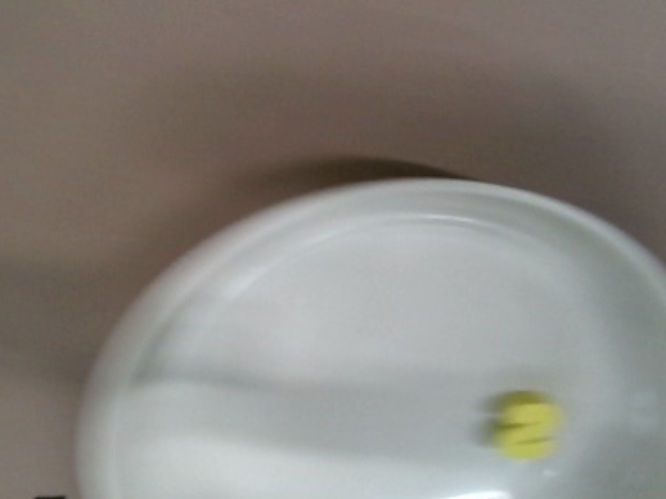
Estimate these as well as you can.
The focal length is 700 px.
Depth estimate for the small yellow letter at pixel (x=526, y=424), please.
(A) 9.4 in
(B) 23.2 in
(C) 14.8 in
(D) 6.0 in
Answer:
(A)
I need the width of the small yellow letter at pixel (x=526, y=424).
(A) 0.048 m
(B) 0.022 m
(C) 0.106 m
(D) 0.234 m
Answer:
(B)
